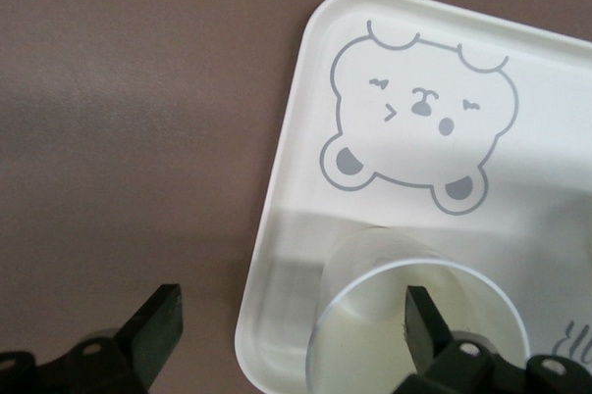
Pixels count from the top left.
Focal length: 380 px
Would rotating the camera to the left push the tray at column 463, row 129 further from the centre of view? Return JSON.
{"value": "yes"}
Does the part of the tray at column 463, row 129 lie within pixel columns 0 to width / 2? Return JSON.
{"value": "no"}
